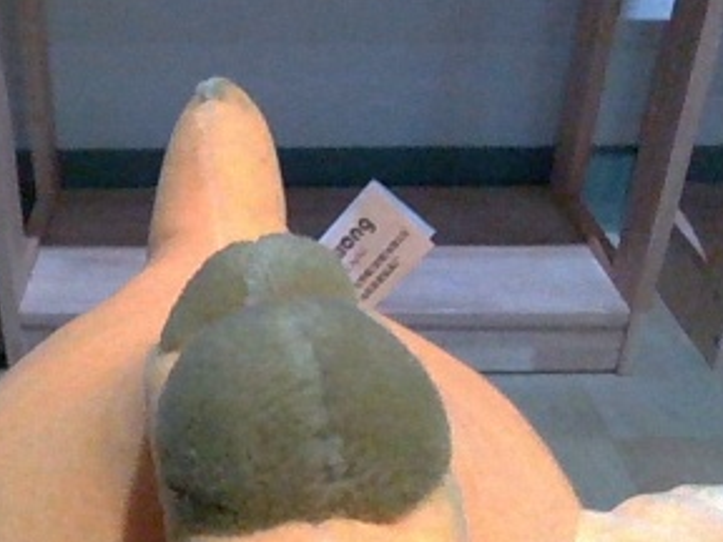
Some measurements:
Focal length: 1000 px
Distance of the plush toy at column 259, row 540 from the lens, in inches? About 2.9 in.
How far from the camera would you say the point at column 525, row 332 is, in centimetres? About 103.6 cm.
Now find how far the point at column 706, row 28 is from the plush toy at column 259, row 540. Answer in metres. About 0.995 m.
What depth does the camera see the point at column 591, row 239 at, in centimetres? About 117.6 cm.
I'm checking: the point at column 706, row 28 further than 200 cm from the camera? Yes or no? No.
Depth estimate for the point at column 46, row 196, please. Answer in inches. About 45.9 in.
